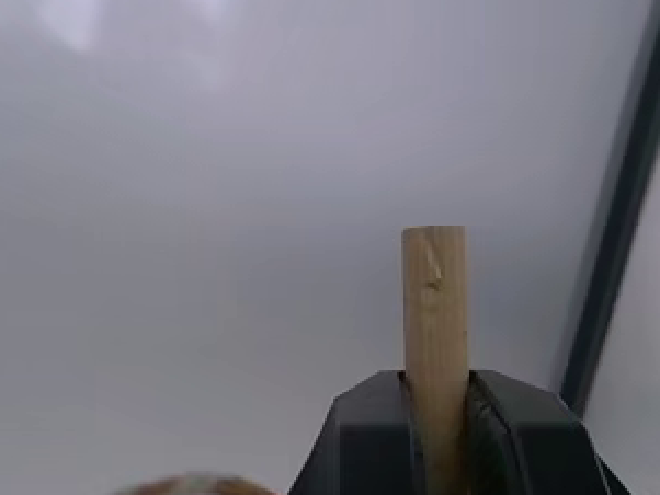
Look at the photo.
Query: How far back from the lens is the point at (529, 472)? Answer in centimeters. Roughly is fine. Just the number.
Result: 7
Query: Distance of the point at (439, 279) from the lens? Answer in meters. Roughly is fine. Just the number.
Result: 0.09
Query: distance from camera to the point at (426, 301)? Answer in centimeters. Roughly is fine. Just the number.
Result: 9
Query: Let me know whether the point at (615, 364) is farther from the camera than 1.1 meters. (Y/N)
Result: N
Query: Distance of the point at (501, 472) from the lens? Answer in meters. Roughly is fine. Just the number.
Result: 0.07
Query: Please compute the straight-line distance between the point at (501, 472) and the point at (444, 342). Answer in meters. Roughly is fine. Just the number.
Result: 0.02
